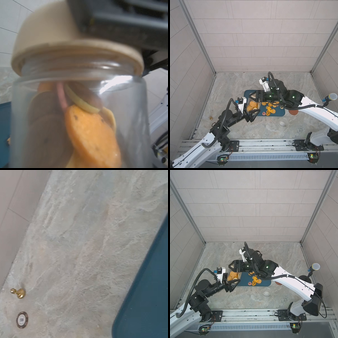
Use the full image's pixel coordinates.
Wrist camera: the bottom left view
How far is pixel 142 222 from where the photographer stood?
1.473 ft

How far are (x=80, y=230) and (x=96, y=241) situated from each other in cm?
5.3

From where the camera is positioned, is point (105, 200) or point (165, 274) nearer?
point (165, 274)

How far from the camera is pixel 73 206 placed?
1.824 ft

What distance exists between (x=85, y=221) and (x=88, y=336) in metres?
0.234

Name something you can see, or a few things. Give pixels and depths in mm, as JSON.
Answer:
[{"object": "disc", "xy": [21, 320], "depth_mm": 532}]

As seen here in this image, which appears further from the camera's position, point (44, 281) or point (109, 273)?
point (44, 281)

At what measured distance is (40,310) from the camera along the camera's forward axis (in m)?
0.509

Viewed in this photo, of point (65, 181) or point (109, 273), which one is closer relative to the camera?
point (109, 273)

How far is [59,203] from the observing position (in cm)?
58.9

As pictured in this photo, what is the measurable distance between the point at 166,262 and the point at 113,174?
8.70 inches

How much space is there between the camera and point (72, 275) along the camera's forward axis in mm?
493

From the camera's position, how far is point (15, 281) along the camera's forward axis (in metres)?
0.591

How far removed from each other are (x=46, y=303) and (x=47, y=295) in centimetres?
1.8

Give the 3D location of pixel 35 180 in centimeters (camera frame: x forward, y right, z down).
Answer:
(68.6, -15.3, -21.0)

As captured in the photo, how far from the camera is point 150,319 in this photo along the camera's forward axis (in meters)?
0.382

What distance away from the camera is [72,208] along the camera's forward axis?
0.556 metres

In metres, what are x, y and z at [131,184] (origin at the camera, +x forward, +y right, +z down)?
(0.489, 0.084, -0.125)
